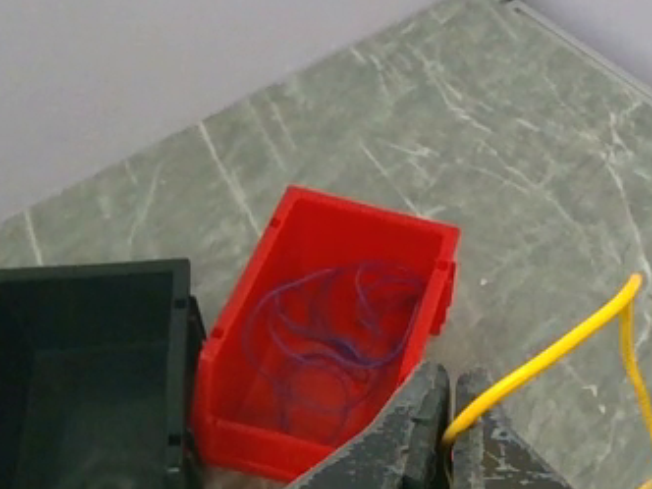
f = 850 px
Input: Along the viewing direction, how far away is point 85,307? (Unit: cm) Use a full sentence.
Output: The range from the camera to point 85,307 is 56.5cm.
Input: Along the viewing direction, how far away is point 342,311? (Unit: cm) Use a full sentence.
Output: The range from the camera to point 342,311 is 60.0cm.
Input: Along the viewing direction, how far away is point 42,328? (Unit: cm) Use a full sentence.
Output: The range from the camera to point 42,328 is 58.0cm.
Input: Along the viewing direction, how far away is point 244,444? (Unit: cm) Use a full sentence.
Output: The range from the camera to point 244,444 is 50.8cm.
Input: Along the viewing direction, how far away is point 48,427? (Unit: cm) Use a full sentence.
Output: The range from the camera to point 48,427 is 56.3cm.
